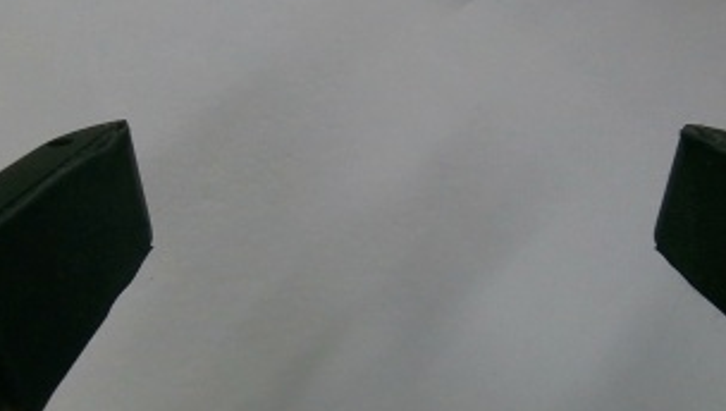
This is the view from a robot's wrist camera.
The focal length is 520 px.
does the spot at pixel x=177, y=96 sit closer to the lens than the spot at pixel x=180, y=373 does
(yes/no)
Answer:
no
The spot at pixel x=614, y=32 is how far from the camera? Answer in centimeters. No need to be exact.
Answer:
roughly 21 centimeters
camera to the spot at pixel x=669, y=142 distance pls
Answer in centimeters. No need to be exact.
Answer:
roughly 19 centimeters
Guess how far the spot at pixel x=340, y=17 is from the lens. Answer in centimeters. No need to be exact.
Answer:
roughly 22 centimeters
